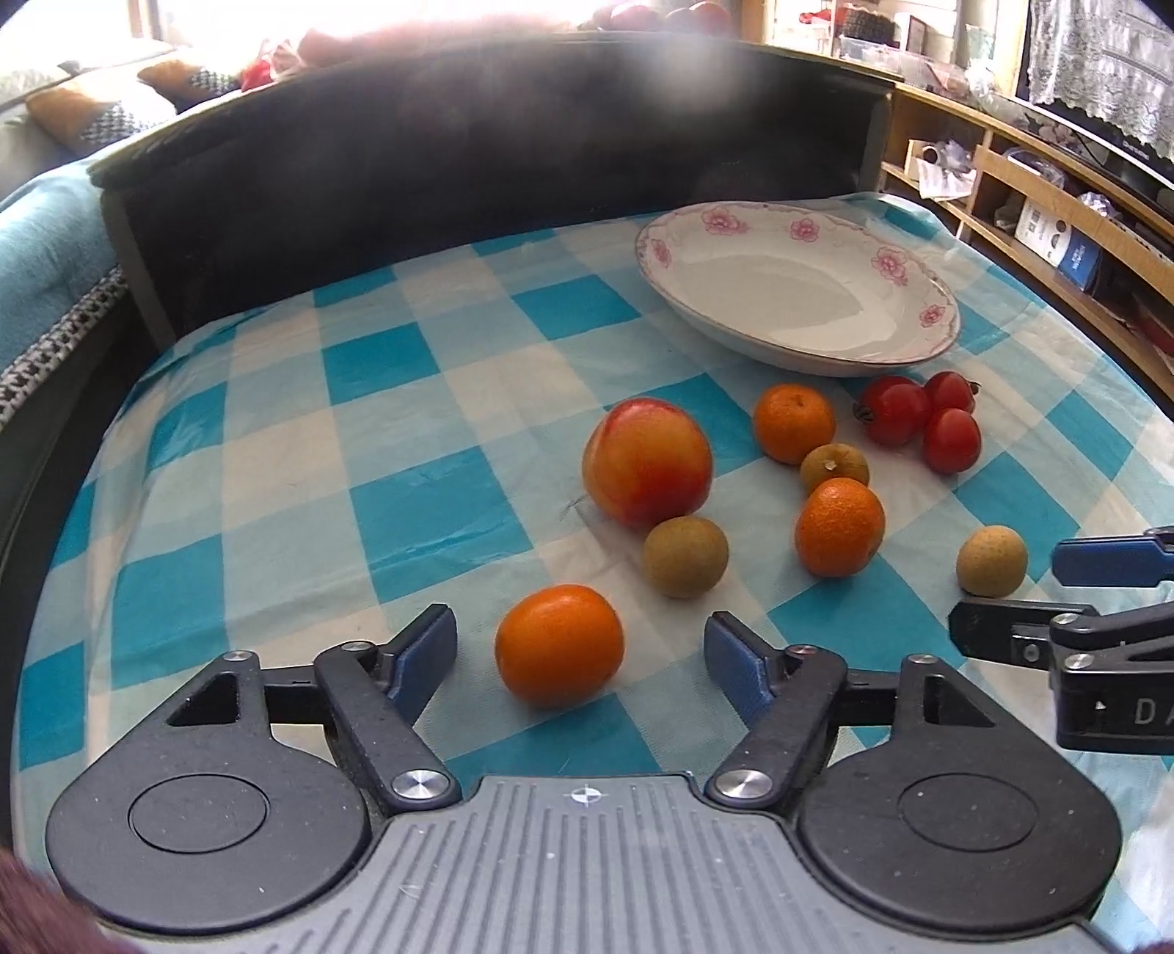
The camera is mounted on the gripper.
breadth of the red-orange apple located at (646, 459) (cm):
4.0
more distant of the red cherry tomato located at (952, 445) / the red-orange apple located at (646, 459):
red cherry tomato
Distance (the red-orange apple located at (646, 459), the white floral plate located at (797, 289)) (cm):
18.8
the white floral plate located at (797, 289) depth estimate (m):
0.277
